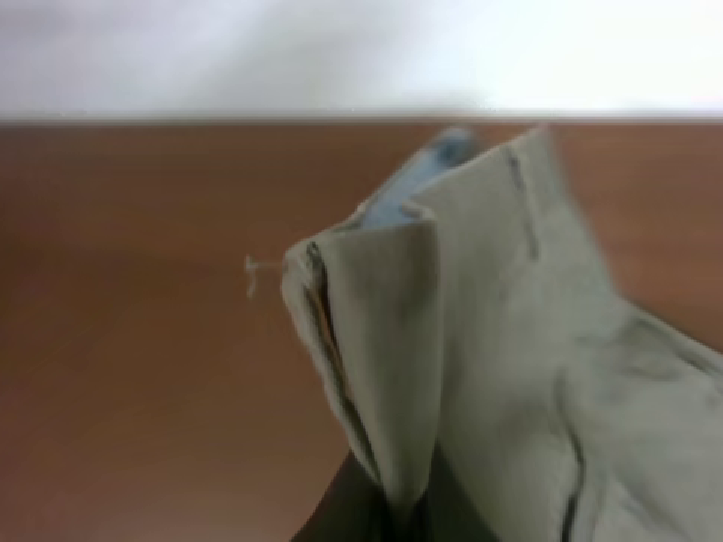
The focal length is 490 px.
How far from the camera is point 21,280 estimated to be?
0.512 metres

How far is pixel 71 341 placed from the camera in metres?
0.459

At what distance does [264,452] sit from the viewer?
1.174ft

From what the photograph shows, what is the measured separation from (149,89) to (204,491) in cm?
37.1

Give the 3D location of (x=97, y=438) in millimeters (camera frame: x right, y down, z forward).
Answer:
(-212, 135, 408)

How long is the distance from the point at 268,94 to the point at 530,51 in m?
0.234

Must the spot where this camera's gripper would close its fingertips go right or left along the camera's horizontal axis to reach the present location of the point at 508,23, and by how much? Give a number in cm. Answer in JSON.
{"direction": "right", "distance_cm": 9.2}

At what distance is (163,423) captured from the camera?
39.4 centimetres

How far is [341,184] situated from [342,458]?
8.90 inches

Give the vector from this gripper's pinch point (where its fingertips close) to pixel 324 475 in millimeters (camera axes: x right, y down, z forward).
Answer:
(-32, 105, 243)

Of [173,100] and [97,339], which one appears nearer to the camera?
[97,339]

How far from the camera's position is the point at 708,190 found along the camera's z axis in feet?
1.078

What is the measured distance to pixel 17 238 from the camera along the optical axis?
0.540m

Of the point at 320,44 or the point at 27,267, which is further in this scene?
the point at 27,267

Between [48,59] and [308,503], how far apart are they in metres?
0.468

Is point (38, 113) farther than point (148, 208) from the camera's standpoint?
Yes

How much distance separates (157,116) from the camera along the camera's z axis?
533 millimetres

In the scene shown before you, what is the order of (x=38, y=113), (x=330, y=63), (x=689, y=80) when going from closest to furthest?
(x=689, y=80) < (x=330, y=63) < (x=38, y=113)

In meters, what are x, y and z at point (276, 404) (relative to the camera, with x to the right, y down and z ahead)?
(-0.062, 0.099, 0.370)

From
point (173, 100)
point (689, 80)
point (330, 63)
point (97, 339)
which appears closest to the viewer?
point (689, 80)

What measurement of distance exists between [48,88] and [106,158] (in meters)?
0.088

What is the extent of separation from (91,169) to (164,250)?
165mm

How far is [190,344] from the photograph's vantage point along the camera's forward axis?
416mm

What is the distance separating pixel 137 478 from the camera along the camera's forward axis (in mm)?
381

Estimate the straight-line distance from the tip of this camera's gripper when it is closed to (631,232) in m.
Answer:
0.311

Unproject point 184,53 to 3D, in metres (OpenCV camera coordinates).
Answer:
(-0.150, -0.186, 0.426)

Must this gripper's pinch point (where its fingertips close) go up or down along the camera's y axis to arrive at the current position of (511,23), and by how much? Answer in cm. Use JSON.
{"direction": "up", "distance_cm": 20.1}
